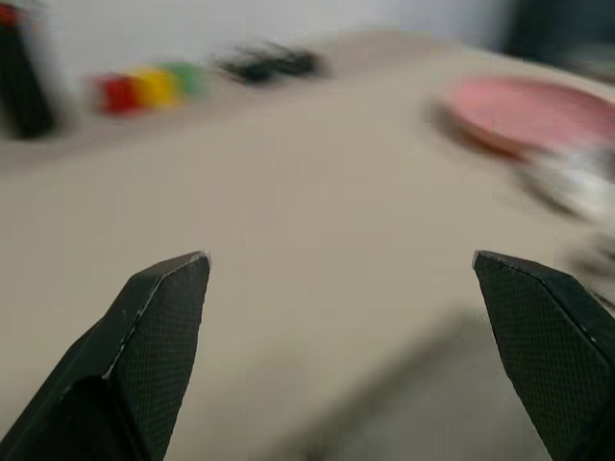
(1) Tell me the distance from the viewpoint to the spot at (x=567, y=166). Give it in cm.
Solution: 33 cm.
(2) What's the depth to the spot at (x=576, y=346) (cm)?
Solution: 6 cm.
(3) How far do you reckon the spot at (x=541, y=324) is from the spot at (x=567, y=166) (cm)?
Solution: 32 cm.
